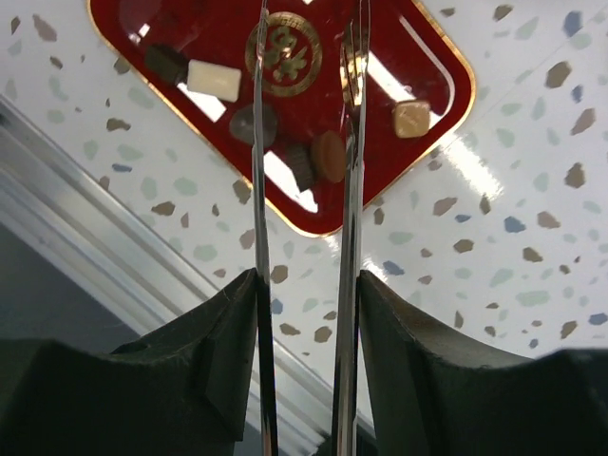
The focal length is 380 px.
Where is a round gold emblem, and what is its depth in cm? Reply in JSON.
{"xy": [294, 54], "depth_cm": 26.6}
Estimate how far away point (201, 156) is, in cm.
29.5
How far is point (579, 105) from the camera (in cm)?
26.9
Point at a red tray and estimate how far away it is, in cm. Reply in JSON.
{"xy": [414, 61], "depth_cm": 26.3}
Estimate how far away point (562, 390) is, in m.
0.035
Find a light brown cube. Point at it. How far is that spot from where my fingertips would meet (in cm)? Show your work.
Where the fingertips would meet: at (308, 278), depth ≈ 14.9 cm
Light brown cube: at (410, 114), depth ≈ 26.5 cm
Forward = object depth − fingertip depth = 26.5 − 14.9 = 11.6 cm
Right of the fingertips ≈ 7.2 cm
Down from the fingertips ≈ -10.3 cm
Total distance = √(forward² + right² + down²) = √(11.6² + 7.2² + (-10.3)²) = 17.1 cm
